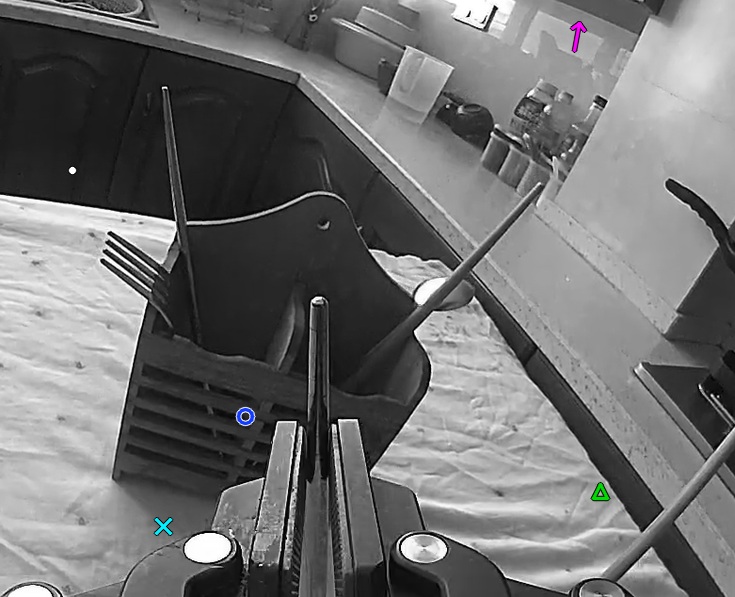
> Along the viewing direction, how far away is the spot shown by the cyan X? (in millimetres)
299
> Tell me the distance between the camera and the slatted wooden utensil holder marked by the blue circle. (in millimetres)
295
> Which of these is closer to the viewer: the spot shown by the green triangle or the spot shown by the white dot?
spot shown by the green triangle
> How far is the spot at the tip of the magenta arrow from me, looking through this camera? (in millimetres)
1289
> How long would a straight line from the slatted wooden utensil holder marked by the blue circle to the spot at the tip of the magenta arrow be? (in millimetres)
1389
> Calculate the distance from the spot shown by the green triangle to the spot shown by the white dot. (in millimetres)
1234
